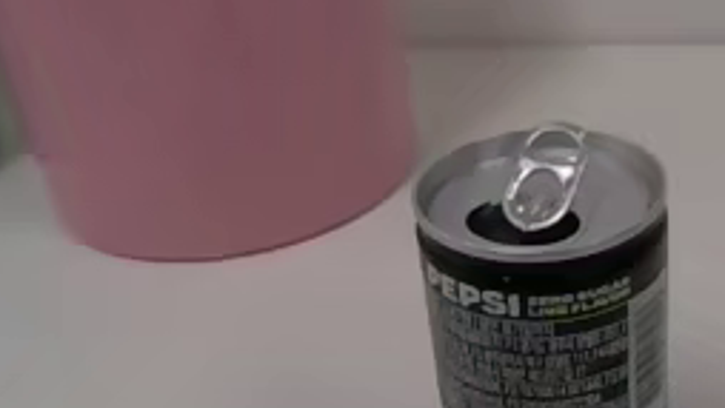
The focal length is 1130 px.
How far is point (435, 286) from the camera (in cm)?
22.7
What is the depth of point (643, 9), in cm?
53.1
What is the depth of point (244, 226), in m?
0.400
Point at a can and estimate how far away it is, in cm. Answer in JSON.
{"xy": [546, 380], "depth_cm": 22.5}
